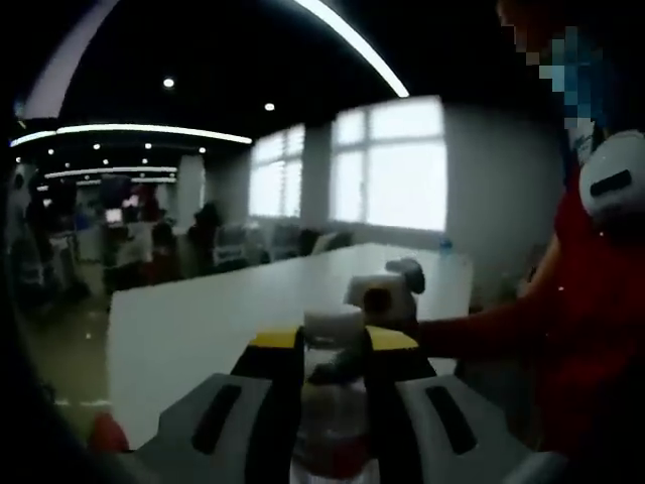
Report the depth value at the point at 461,209.
Answer: About 2.14 meters from the camera.
Give an estimate of the distance between the point at 461,209 and the point at 350,137.
Answer: They're about 1.88 meters apart.
Say which is nearer to the lens: the point at 373,238 or the point at 442,311.
Answer: It looks like the point at 442,311 is nearer.
Kindly provide the distance between the point at 237,268 and the point at 373,238.
Answer: Just about 1.93 meters.
I'm trying to tell which is farther from the camera, the point at 433,387 or the point at 237,268.
Answer: The point at 237,268, I'd say.
Depth to the point at 349,180, please.
Answer: Depth: 3.06 meters.
